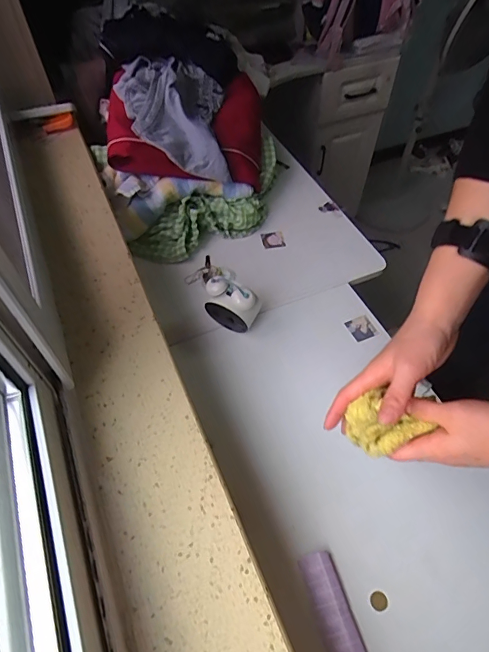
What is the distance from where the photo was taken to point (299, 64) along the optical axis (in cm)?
133.9

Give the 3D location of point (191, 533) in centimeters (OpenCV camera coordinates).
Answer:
(-5.3, 20.7, 41.8)

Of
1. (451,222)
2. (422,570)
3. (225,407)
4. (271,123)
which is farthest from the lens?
(271,123)

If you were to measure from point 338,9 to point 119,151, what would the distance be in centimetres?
93.1

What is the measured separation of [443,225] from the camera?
378 mm

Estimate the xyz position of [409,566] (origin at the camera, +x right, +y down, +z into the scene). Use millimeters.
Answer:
(216, 316, 550)

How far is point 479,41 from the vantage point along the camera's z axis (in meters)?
1.37

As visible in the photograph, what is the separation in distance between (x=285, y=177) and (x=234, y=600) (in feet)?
2.84

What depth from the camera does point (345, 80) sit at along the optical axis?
1.43 meters

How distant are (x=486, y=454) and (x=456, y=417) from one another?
0.04 metres

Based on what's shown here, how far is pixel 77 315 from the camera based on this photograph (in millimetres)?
572

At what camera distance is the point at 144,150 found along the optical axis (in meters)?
0.78

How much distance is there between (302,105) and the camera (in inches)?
55.00

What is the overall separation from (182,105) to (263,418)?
0.61 meters

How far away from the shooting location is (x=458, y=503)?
589 mm

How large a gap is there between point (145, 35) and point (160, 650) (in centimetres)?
100.8

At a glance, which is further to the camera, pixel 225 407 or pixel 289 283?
pixel 289 283

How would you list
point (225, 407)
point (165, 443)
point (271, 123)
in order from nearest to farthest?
point (165, 443) → point (225, 407) → point (271, 123)

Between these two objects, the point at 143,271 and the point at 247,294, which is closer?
the point at 247,294

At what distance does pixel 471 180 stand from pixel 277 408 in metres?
0.43

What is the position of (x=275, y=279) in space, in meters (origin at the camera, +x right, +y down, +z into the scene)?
(0.060, -0.090, 0.808)

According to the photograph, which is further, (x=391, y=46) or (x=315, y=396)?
(x=391, y=46)

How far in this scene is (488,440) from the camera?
13.17 inches
